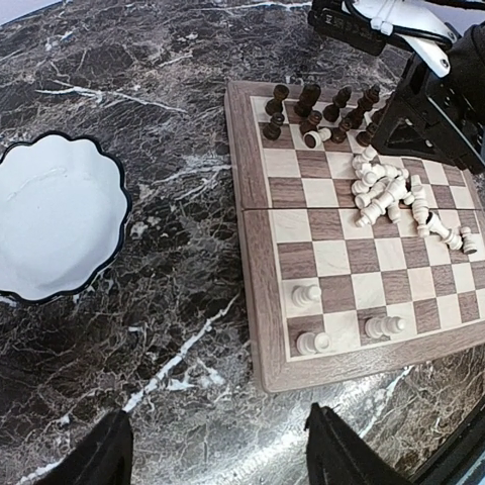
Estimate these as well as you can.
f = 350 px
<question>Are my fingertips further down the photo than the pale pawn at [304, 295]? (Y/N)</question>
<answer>Y</answer>
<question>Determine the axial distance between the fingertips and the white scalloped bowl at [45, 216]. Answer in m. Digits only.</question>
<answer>0.195</answer>
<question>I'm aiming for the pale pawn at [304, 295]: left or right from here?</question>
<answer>right</answer>
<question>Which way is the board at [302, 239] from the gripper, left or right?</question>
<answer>right</answer>
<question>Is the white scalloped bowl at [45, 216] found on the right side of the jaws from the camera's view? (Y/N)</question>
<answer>N</answer>
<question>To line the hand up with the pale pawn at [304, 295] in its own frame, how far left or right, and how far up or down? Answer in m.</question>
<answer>right: 0.064 / down: 0.045</answer>
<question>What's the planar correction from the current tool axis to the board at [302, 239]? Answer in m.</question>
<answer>right: 0.070 / down: 0.021</answer>
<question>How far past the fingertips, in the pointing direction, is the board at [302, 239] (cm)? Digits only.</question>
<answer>18.9</answer>
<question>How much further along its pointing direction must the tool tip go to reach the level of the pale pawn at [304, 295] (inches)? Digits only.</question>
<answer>5.7</answer>
